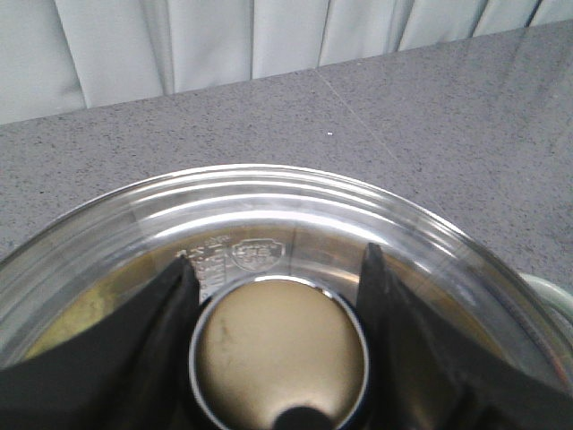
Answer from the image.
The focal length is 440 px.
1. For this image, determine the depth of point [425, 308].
94 millimeters.
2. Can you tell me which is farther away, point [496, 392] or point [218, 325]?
Point [218, 325].
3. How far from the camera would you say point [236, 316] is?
102 millimeters.
